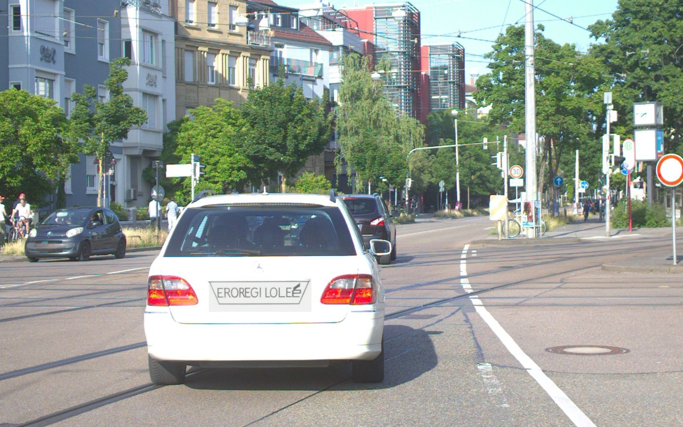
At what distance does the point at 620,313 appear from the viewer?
16.6 m

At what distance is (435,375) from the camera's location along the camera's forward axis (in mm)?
11234

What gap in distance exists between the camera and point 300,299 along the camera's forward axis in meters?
9.23

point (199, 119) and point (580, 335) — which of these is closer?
point (580, 335)

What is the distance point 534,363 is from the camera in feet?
39.2

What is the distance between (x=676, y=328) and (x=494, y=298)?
5.14 metres

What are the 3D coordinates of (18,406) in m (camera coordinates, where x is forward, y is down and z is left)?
(9.70, 1.35, 2.28)

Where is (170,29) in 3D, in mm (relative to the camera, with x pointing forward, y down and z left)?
(73933, -9848, 9233)

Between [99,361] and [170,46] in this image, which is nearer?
[99,361]

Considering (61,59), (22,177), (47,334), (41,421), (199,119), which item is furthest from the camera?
(199,119)

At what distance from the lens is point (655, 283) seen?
22.8m

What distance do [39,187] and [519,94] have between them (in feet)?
95.4

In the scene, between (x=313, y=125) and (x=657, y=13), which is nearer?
(x=313, y=125)

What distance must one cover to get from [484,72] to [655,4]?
10.7 m

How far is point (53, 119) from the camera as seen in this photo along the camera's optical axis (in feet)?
153

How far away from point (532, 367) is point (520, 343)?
190cm

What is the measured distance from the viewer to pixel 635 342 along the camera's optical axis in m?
13.6

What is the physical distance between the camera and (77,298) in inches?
811

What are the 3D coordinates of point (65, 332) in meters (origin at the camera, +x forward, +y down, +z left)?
(15.06, 1.30, 3.02)

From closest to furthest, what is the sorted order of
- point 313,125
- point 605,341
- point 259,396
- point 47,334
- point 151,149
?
point 259,396
point 605,341
point 47,334
point 313,125
point 151,149

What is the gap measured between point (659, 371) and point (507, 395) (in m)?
1.92

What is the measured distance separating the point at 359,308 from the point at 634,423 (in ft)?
6.40

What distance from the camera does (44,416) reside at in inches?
365
